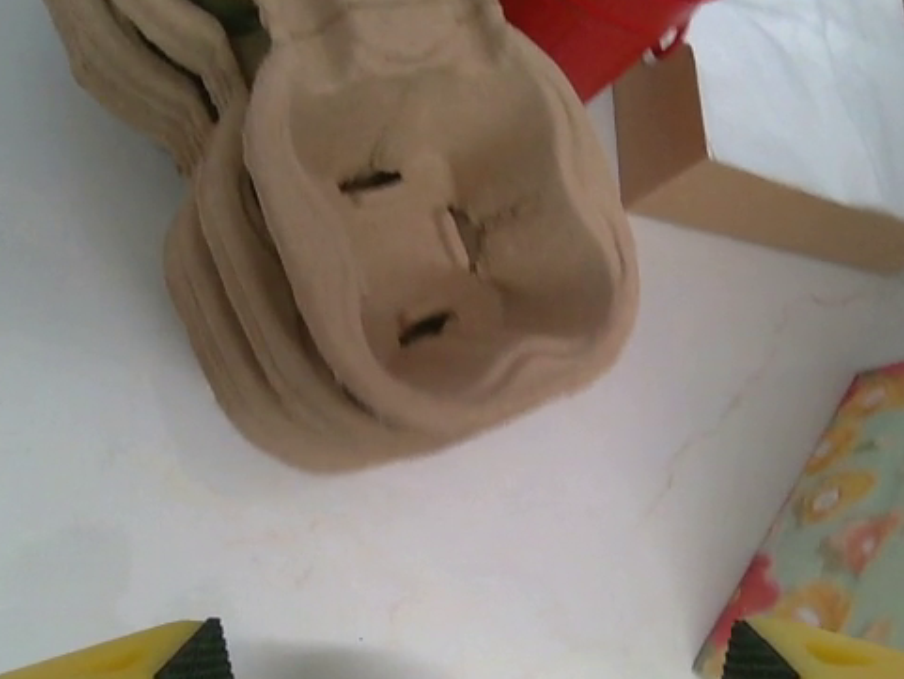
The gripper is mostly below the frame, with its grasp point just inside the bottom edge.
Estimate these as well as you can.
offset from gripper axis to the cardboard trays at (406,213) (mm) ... 19 to the left and 20 up
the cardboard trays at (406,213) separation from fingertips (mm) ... 159
